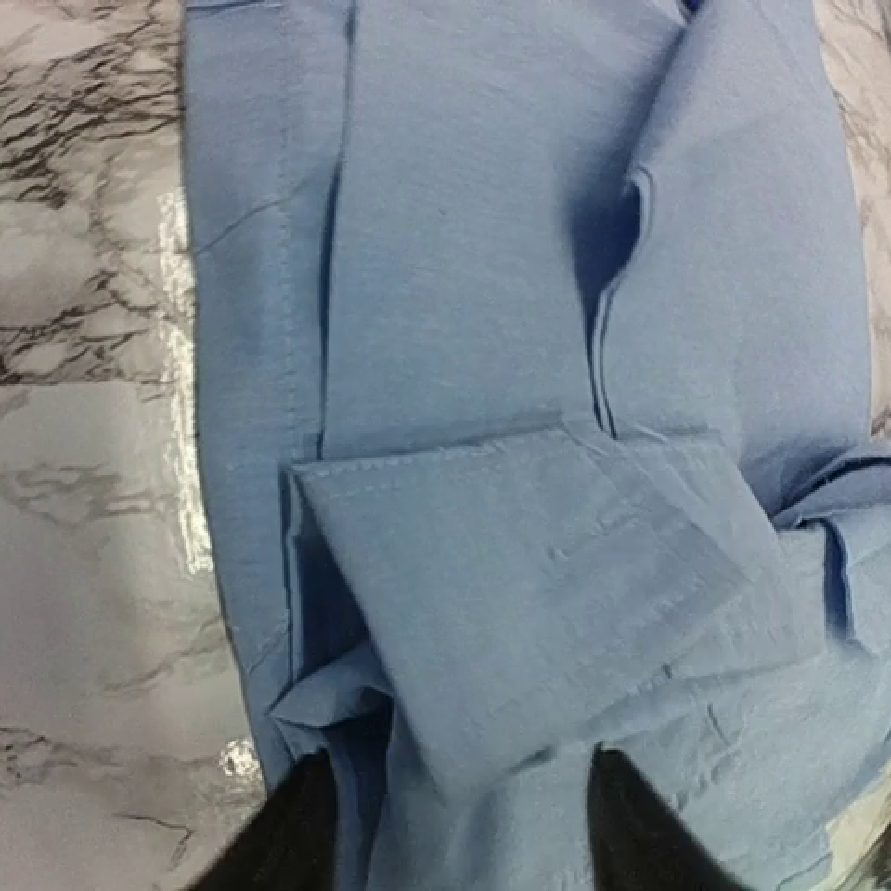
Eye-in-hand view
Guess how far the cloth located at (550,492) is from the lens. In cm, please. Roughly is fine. 11 cm.
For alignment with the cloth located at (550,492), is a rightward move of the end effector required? Yes.
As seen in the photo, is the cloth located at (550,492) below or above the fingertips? Above.
